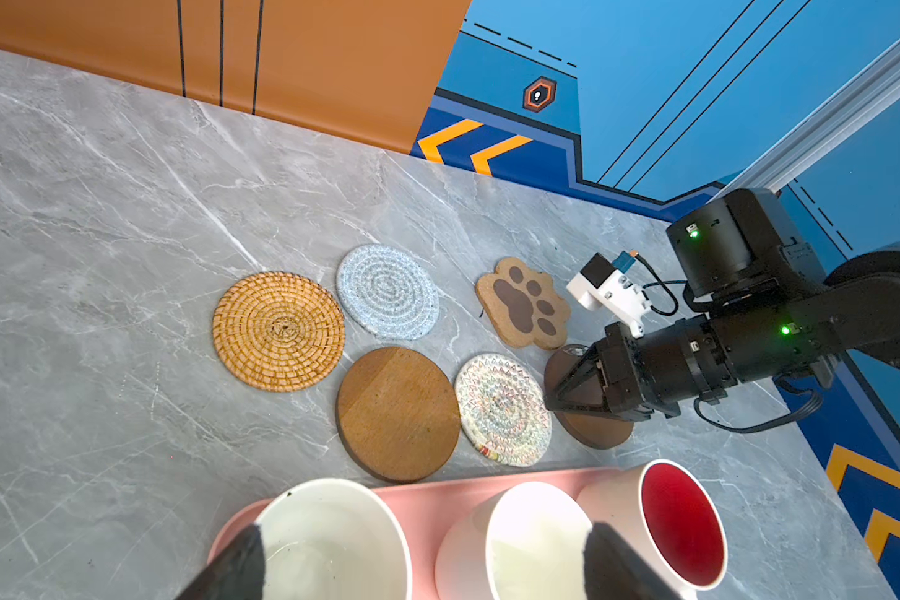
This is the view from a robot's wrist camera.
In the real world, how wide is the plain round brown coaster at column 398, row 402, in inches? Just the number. 4.2
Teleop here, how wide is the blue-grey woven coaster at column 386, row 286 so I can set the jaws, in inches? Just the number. 4.2
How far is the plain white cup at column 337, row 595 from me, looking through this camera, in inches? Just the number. 10.2
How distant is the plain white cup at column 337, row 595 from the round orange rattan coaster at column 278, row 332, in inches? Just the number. 7.4
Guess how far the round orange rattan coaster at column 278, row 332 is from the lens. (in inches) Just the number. 13.7
